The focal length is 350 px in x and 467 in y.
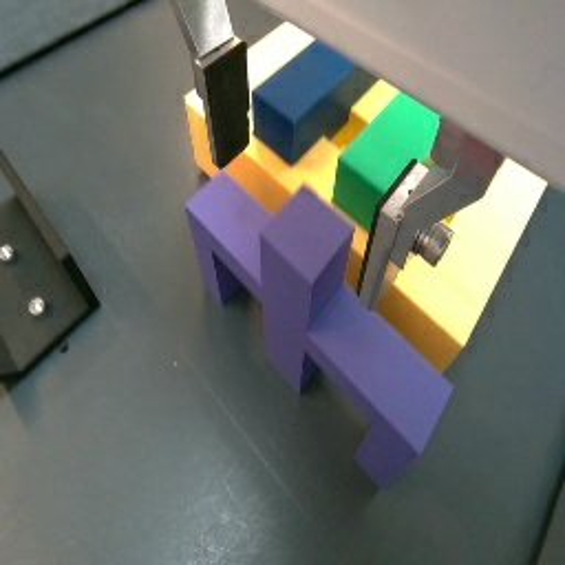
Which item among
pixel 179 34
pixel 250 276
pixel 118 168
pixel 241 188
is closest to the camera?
pixel 250 276

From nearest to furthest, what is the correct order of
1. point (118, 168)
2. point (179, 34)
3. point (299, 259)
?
point (299, 259) < point (118, 168) < point (179, 34)

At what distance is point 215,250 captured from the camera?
0.20 m

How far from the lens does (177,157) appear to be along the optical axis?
1.031ft

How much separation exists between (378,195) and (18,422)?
242 mm

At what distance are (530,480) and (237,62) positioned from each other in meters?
0.24

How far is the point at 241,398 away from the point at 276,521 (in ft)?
0.19

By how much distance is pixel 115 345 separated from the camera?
0.777ft

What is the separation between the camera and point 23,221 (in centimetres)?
27.5

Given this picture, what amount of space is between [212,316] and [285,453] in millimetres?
87

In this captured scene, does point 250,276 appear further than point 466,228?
No

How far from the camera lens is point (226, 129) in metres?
0.17

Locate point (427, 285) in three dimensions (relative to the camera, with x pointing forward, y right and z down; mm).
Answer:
(192, 85, 2)

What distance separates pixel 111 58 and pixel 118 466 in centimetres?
33.5

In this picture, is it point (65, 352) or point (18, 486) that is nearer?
point (18, 486)

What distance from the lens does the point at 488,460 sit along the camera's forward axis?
206mm

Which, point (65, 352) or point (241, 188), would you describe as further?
point (65, 352)

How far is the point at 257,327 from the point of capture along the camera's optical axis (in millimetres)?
243

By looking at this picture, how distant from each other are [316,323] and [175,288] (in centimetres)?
12.9

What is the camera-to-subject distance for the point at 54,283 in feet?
0.82

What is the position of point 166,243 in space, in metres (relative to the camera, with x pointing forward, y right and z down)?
(0.273, -0.087, -0.023)

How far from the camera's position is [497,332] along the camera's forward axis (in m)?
0.24

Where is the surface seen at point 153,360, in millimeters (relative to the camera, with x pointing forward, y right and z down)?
(232, -83, 40)
